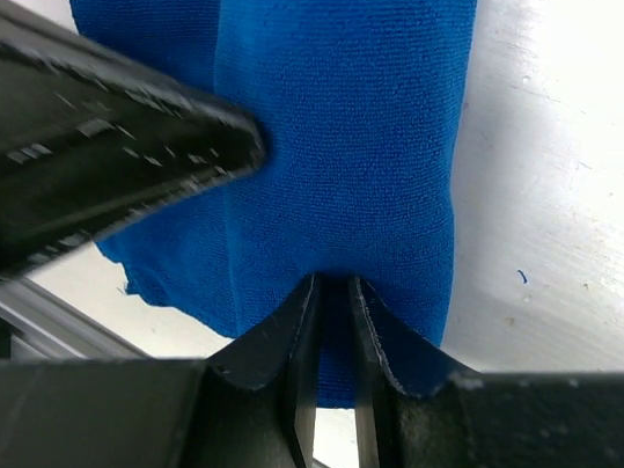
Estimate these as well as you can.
Camera distance of the surface at (479, 53)?
Answer: 14.0 cm.
What's the range from the camera to the surface at (516, 350)?
Answer: 16.0 cm.
Which of the surface at (107, 61) and the surface at (137, 343) is at the front, depth-wise?
Answer: The surface at (107, 61).
Give me the range from the camera to the surface at (276, 172).
Answer: 13.3 cm.
The surface at (108, 307) or the surface at (376, 134): which one is nearer the camera?
Answer: The surface at (376, 134).
